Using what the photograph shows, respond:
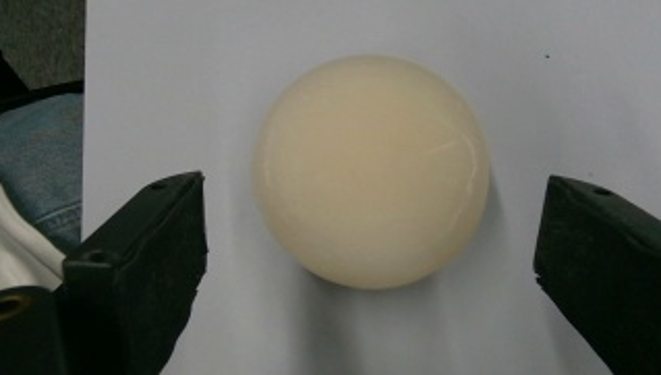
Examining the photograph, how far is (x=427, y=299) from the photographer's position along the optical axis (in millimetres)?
143

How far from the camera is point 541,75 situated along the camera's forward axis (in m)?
0.162

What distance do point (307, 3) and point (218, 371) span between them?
0.135 metres

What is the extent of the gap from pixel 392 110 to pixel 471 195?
3.0cm

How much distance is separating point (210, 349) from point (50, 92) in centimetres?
32.1

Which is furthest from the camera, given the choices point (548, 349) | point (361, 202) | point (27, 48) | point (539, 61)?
point (27, 48)

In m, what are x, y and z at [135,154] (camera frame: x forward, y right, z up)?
(0.158, -0.069, 0.012)

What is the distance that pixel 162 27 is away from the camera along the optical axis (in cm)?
17.2

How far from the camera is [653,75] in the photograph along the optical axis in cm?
16.1

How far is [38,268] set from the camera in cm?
23.9

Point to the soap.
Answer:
(369, 170)

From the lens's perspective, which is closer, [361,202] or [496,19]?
[361,202]

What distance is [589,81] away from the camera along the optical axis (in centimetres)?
16.1

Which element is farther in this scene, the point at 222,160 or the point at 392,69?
the point at 222,160

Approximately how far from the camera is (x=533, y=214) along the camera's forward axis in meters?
0.149

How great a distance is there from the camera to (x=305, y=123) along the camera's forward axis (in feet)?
0.388

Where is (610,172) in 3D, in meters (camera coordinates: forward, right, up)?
(0.152, 0.094, 0.005)

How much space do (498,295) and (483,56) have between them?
0.279 feet
